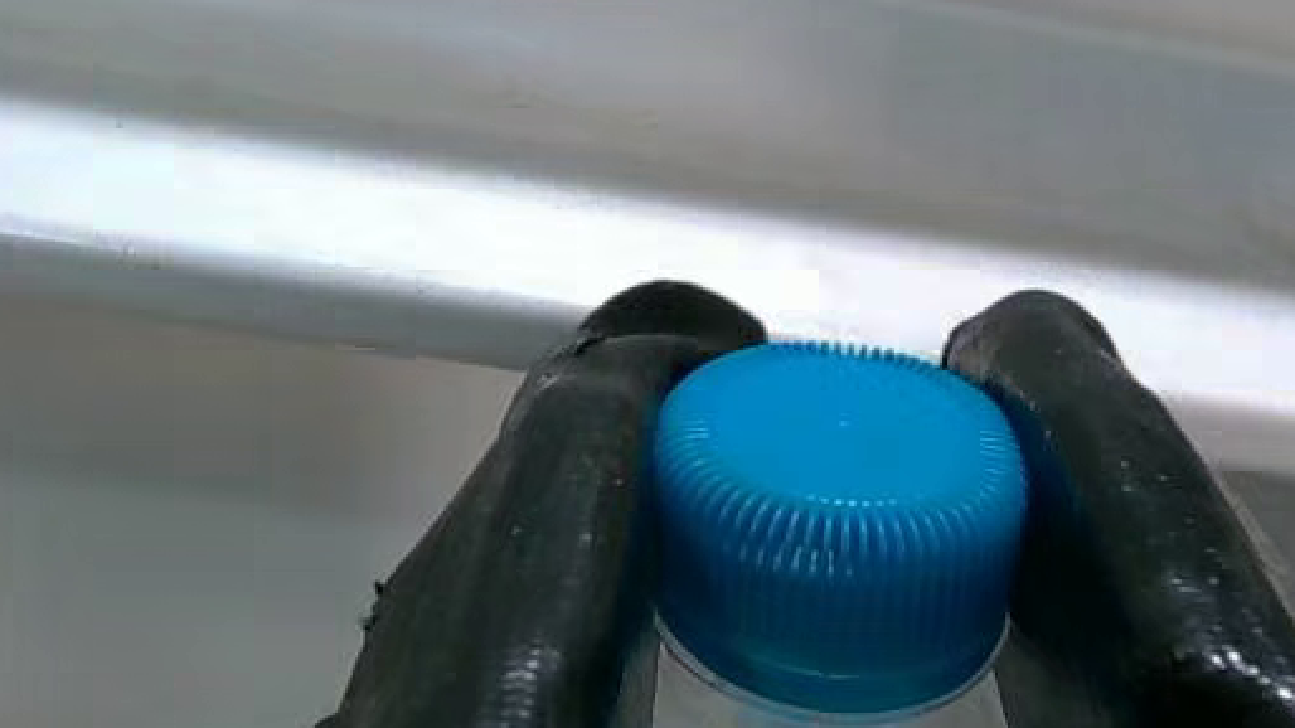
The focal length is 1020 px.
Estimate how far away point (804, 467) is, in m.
0.071
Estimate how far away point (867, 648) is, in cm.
6.9
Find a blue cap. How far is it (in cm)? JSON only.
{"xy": [835, 487], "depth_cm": 6.9}
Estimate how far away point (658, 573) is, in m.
0.072
